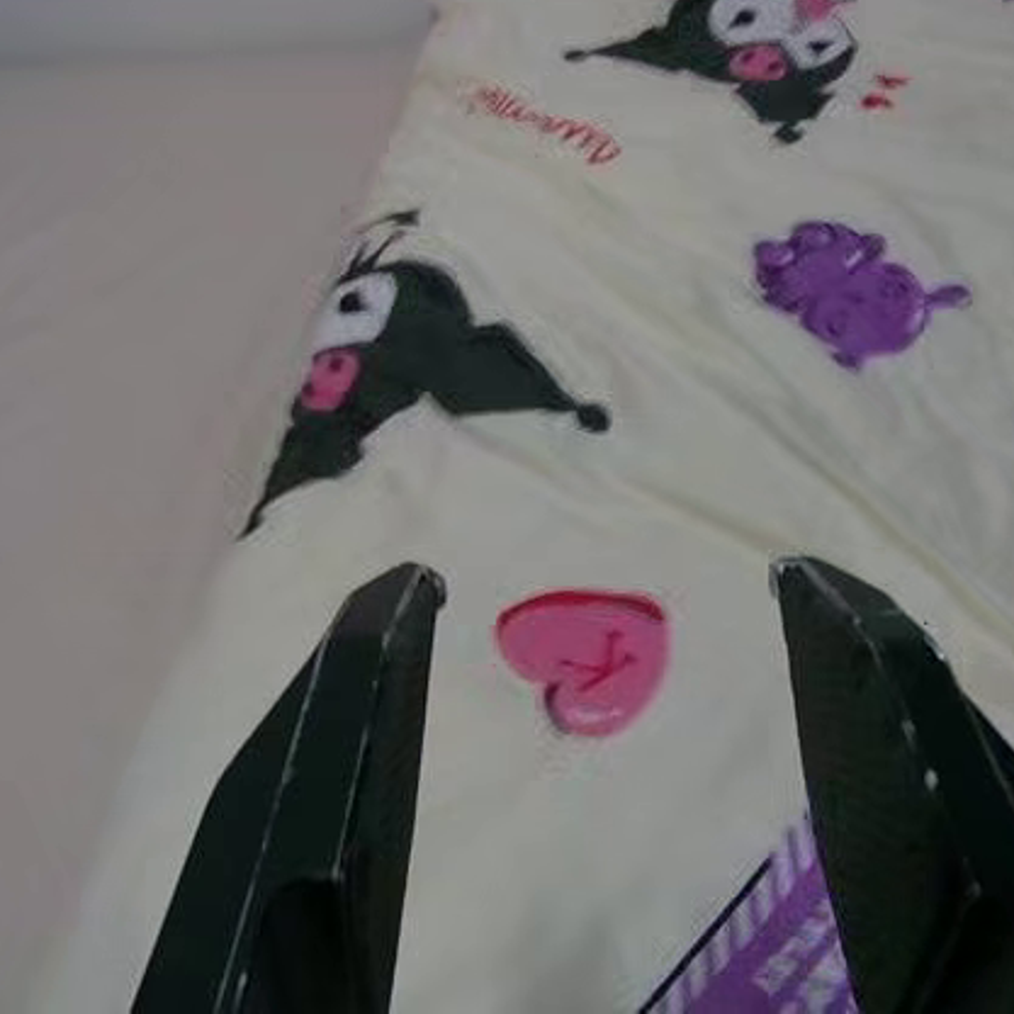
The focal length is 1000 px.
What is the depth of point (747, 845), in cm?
33.1
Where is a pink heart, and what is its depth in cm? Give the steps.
Pixel: (582, 657)
Edges: (507, 662), (667, 662)
Apparent size = 667 - 507 = 160 px
Real size ≈ 6.2 cm
Distance = focal length · real size / apparent size = 1000 · 6.2 / 160 = 38.8 cm
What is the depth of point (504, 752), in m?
0.36
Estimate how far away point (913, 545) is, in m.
0.42
